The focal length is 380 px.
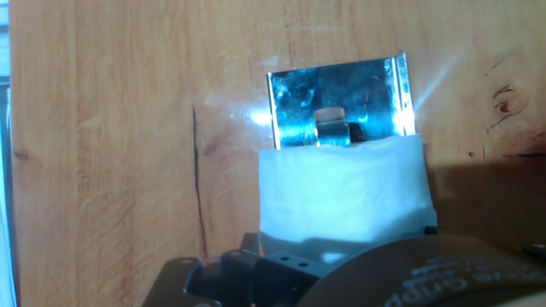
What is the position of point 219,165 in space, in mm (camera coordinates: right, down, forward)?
(-47, 9, 309)

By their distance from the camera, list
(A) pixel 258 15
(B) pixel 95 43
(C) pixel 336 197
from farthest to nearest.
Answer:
(B) pixel 95 43 > (A) pixel 258 15 > (C) pixel 336 197

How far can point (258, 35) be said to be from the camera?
30.3 cm

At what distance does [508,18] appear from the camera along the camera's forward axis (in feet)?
0.899

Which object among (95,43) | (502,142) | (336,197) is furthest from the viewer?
(95,43)

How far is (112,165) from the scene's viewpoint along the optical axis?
1.061ft

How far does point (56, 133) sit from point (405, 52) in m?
0.292

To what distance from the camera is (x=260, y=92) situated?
30.2cm

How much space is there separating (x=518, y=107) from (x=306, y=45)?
0.516ft

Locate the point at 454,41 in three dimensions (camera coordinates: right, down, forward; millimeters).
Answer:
(127, -82, 280)

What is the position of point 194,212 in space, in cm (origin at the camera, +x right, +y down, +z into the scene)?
(-6.8, 4.7, 31.2)

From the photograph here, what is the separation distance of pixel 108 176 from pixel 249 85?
0.141 m

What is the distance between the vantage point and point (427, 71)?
28.3 cm

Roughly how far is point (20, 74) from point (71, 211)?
0.417 feet

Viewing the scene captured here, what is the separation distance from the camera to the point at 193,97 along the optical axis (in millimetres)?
312

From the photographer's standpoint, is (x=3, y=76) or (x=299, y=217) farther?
(x=3, y=76)

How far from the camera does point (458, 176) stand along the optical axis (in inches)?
10.99

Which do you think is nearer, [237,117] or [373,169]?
[373,169]

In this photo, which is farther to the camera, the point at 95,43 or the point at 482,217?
the point at 95,43

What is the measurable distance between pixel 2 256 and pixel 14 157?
87 mm

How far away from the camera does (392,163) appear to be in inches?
7.17

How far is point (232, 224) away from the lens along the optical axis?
12.10 inches
